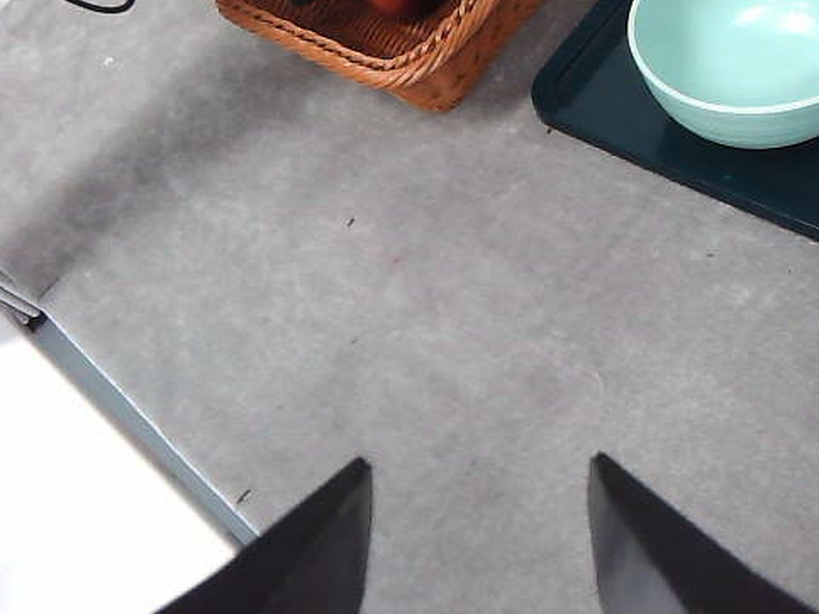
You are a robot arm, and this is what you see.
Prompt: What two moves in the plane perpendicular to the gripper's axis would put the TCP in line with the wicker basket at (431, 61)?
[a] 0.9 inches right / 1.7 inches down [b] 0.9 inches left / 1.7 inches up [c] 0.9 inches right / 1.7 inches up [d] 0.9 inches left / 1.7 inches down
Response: [b]

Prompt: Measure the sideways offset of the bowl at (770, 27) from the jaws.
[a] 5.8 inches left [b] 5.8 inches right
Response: [b]

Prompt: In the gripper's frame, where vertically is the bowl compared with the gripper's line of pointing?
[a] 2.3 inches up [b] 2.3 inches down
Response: [a]

